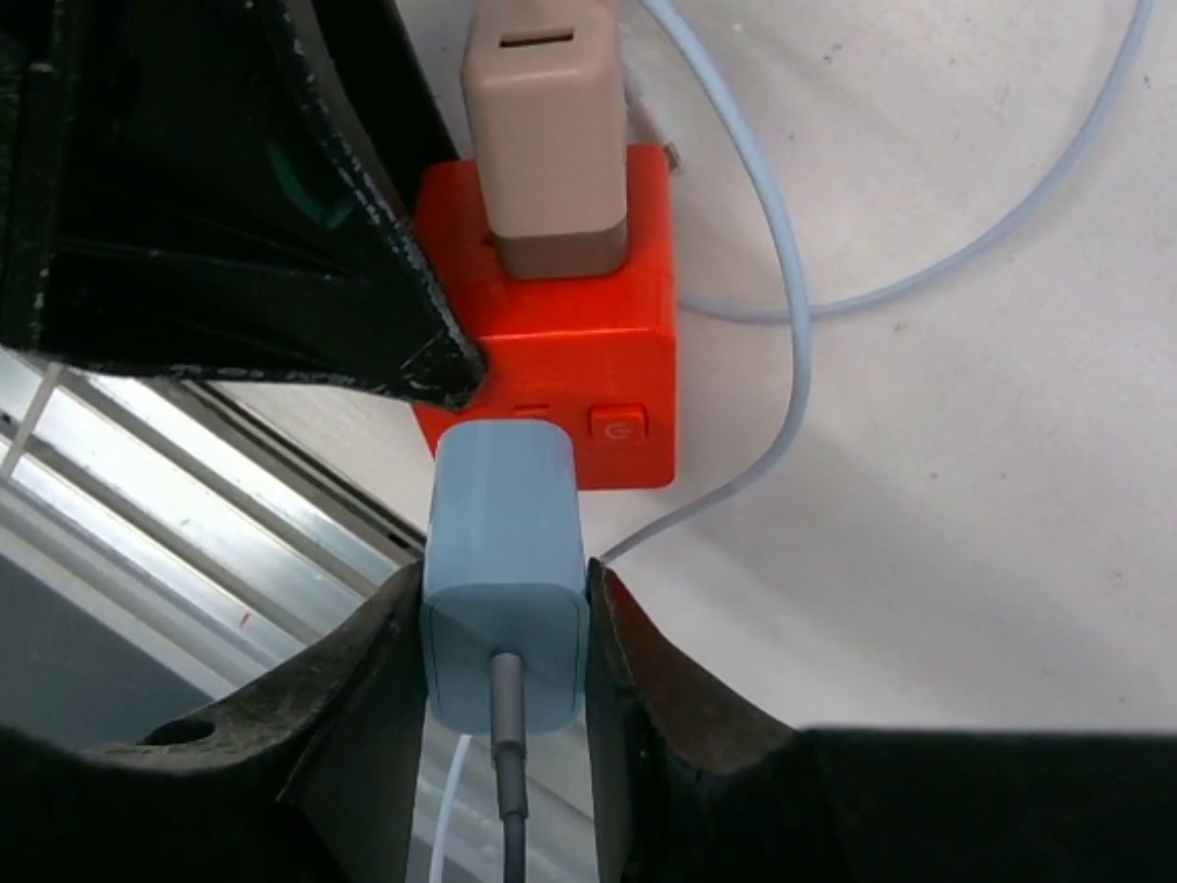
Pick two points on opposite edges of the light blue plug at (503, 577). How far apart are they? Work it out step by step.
Real span ≈ 2.5 cm
Endpoints: (424, 577), (584, 577)
Apparent span = 584 - 424 = 160 px
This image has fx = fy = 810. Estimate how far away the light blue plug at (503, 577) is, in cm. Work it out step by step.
Depth = focal length × real span / apparent span = 810 × 2.5 / 160 = 12.7 cm
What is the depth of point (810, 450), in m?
0.240
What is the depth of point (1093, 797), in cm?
3.2
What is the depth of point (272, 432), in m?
0.264
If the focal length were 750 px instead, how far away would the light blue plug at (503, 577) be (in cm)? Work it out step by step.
Depth = focal length × real span / apparent span = 750 × 2.5 / 160 = 11.7 cm
